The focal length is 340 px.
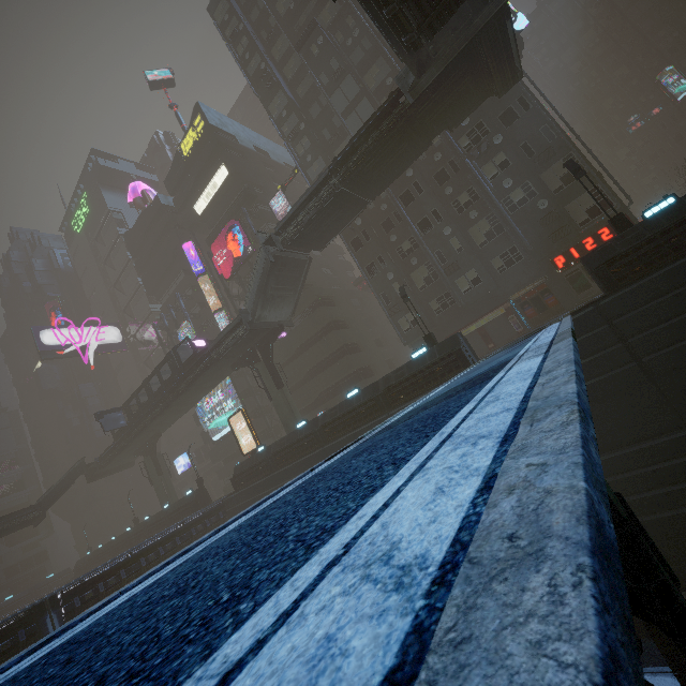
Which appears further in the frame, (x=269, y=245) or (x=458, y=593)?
(x=269, y=245)

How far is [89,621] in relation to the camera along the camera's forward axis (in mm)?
2986

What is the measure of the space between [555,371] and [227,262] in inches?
1684

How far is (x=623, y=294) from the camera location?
14.4 meters

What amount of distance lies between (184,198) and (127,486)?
62.7 meters

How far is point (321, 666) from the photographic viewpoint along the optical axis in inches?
29.5

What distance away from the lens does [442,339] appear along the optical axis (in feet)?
99.2

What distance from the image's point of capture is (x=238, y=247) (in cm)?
3994

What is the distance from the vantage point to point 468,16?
16375 millimetres

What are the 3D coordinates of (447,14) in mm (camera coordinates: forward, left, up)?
(14859, -4527, 14232)

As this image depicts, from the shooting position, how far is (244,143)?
156 ft

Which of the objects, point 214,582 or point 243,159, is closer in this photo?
point 214,582

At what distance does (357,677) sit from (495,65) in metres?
25.5

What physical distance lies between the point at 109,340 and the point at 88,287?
1882cm

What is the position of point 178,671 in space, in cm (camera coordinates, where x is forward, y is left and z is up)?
(108, 52, -103)

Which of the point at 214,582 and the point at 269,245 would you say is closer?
the point at 214,582

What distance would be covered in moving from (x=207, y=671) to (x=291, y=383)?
39356 millimetres

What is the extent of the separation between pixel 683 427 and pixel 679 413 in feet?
1.92

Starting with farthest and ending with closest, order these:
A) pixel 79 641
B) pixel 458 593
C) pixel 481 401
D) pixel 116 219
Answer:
pixel 116 219
pixel 481 401
pixel 79 641
pixel 458 593

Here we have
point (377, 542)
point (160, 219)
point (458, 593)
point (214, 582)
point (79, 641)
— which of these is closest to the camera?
point (458, 593)

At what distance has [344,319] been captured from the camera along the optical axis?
130 feet

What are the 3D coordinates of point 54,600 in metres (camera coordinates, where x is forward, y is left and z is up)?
(20.94, 17.63, -15.74)

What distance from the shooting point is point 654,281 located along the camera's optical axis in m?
13.8
